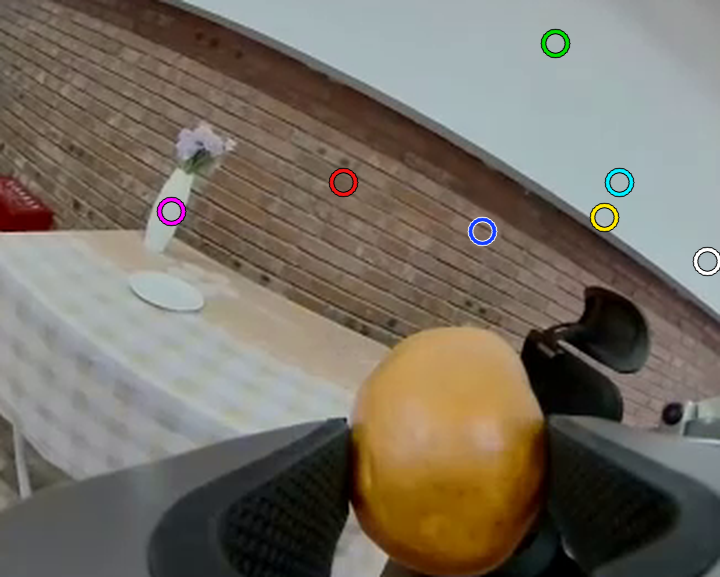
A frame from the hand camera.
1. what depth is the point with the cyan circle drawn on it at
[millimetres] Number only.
894
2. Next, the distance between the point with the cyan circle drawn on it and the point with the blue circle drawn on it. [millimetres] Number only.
537
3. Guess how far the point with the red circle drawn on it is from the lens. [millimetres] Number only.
1096
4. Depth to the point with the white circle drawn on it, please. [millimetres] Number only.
908
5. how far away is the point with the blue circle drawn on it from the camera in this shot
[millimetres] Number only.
1091
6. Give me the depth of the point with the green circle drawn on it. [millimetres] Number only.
828
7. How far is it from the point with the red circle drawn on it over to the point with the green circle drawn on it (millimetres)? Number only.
892
